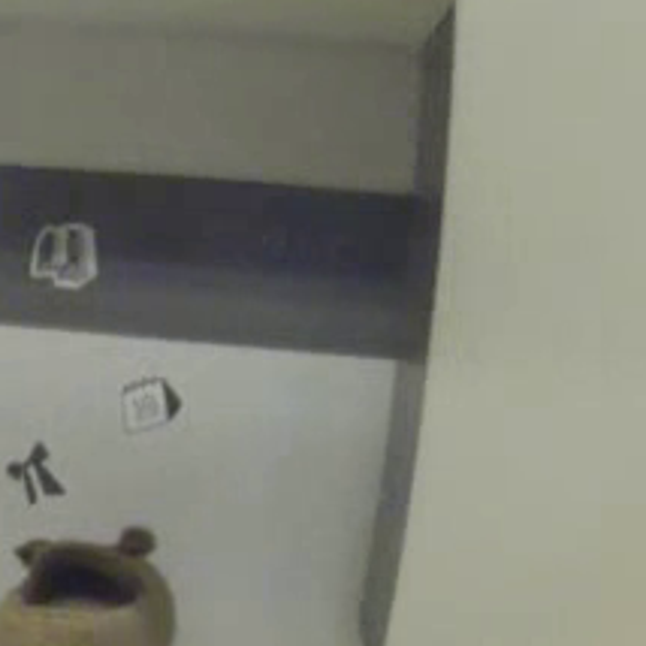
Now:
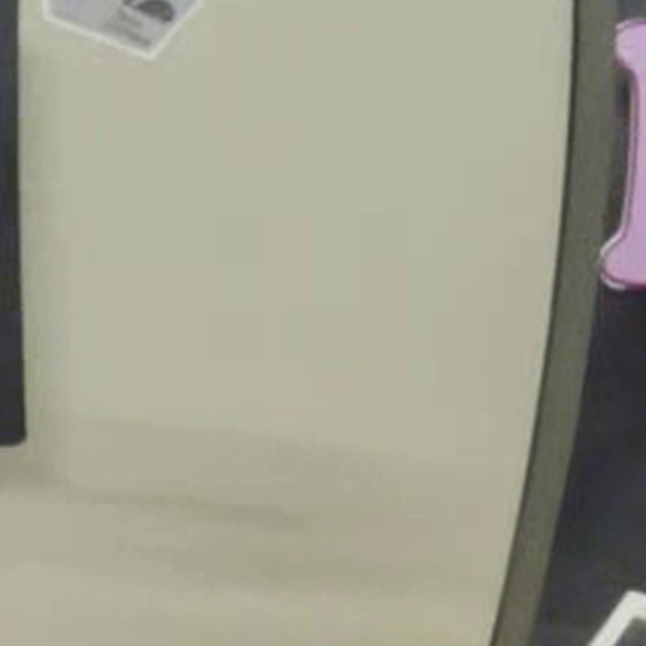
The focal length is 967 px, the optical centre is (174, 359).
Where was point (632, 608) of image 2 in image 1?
out of view
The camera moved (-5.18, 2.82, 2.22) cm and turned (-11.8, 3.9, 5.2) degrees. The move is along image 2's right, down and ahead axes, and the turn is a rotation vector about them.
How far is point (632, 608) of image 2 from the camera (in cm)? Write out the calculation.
Same point in image 1: out of view, so can't triangulate
Estimated depth ≈ 77.3 cm
